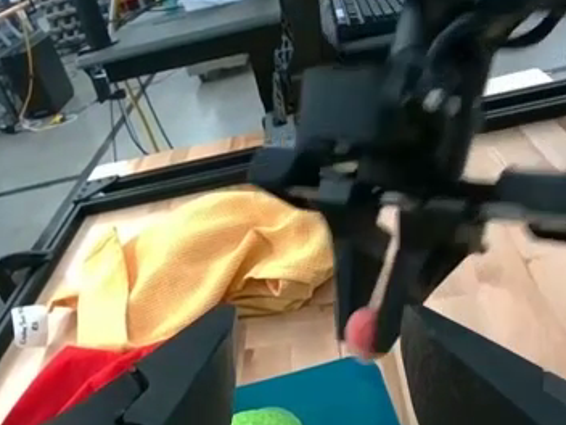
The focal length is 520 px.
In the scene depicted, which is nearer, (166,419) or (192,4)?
(166,419)

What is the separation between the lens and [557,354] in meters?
0.479

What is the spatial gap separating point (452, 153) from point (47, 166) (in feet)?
14.516

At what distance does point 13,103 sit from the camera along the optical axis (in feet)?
16.635

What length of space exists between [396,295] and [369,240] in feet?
0.112

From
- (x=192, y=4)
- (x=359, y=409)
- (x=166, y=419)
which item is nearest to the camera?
(x=166, y=419)

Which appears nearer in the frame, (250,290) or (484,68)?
(484,68)

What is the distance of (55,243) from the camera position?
2.773 feet

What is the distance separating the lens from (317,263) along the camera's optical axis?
0.594 meters

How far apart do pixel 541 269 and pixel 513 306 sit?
0.245 ft

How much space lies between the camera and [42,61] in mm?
5047

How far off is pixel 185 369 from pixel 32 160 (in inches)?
191.99

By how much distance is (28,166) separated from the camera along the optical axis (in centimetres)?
429.7

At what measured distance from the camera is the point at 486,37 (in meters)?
0.235

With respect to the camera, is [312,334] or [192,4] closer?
[312,334]

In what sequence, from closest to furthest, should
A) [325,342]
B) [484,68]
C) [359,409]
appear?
[484,68] < [359,409] < [325,342]

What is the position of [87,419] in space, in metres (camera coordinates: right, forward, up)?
(-0.023, 0.059, -0.024)

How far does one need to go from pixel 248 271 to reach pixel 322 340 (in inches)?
4.76

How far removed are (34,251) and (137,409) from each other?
2.746ft

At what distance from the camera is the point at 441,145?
261mm

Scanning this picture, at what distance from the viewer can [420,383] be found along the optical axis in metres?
0.094

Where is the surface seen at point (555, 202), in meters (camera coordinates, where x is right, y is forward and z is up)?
(0.127, 0.245, 0.005)

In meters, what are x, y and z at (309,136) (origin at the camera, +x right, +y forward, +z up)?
(0.014, 0.280, 0.040)
